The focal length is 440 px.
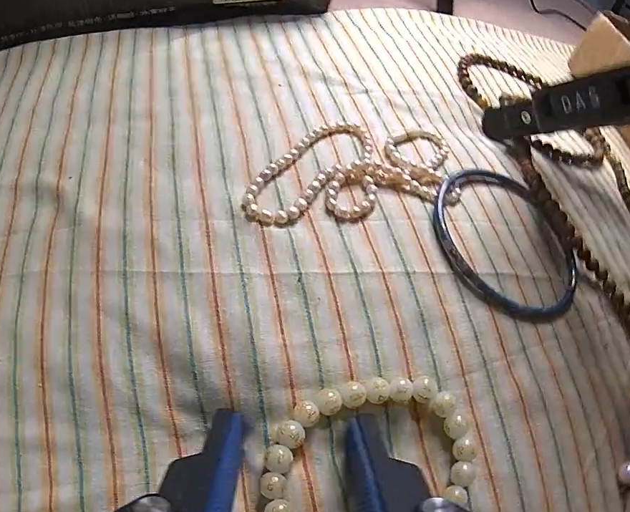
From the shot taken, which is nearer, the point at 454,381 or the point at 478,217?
the point at 454,381

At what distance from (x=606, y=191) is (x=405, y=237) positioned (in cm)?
14.6

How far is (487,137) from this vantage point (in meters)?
0.208

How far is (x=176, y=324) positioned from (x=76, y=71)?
14.9cm

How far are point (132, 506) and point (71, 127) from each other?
0.153 metres

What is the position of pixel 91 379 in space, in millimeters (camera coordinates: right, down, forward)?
(-62, 33, 108)

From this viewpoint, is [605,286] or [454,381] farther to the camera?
[605,286]

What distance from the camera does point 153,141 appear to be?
6.40 inches

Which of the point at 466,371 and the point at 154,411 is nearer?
the point at 154,411

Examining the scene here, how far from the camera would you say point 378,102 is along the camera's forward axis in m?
0.203

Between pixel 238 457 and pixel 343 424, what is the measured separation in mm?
32

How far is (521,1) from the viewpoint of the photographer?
41.1 cm

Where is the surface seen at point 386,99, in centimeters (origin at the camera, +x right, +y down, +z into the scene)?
(3.5, -7.8, 20.7)

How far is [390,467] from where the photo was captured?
9.0 centimetres

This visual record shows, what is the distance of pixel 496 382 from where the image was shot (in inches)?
5.19

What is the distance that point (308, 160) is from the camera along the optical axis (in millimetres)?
171

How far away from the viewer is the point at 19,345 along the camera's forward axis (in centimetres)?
10.8
